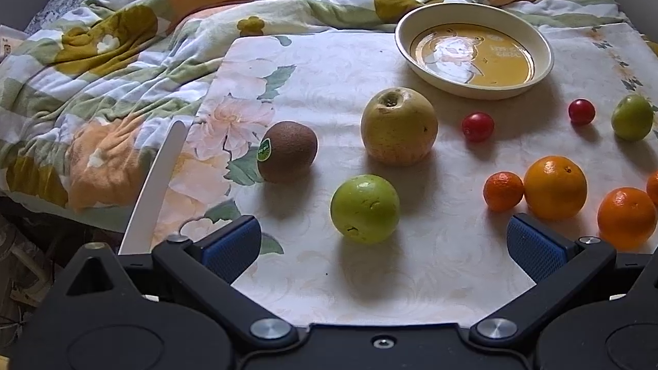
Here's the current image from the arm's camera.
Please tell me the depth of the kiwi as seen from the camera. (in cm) Estimated at 31.8 centimetres.
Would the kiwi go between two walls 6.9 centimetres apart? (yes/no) Yes
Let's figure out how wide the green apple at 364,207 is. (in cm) Looks like 5.1 centimetres.
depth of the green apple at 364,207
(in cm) Its depth is about 26.8 centimetres.
